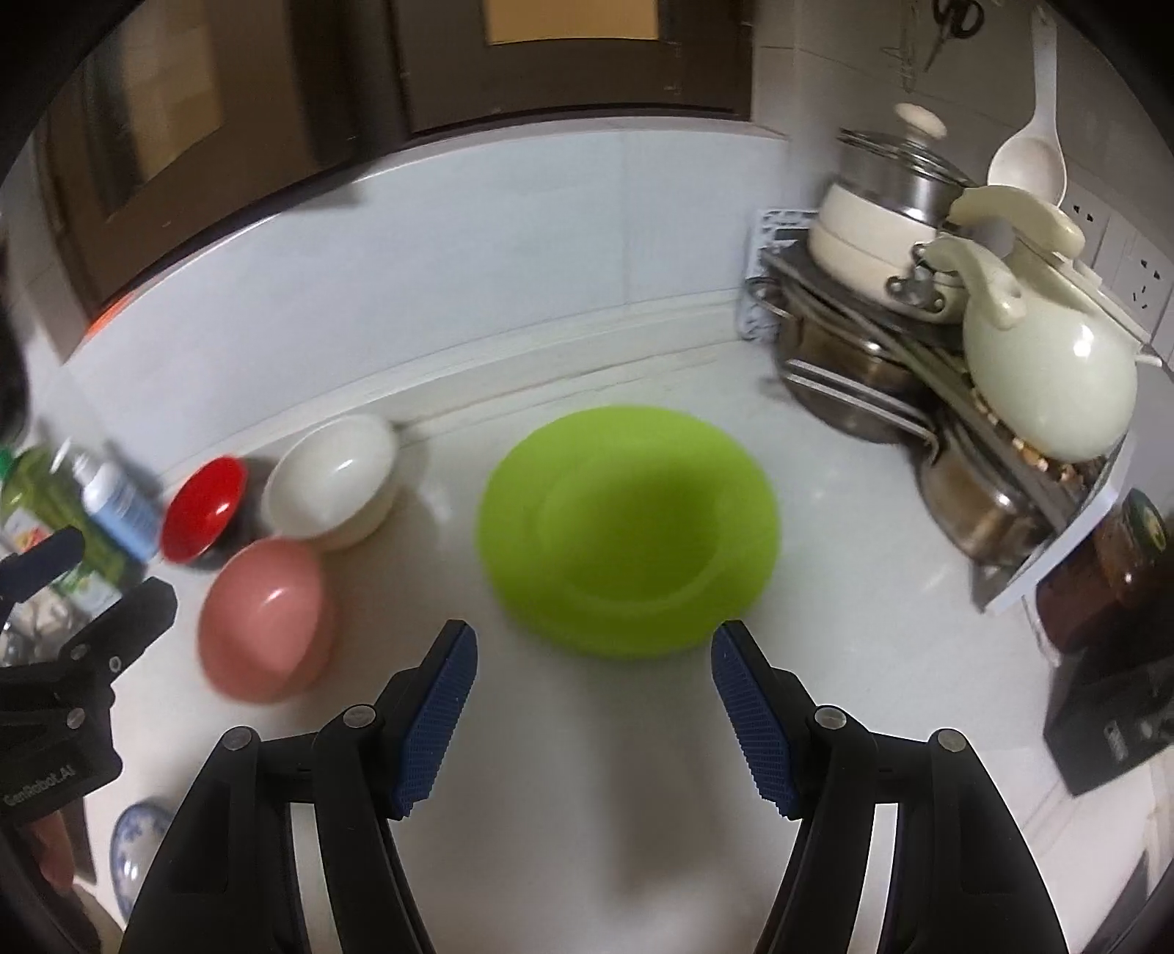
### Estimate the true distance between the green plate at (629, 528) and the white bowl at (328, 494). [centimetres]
My estimate is 26.3 centimetres.

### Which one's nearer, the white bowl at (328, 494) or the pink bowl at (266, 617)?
The pink bowl, by the look of it.

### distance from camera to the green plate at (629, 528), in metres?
That's 0.322 metres.

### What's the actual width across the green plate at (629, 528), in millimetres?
Around 210 millimetres, I'd say.

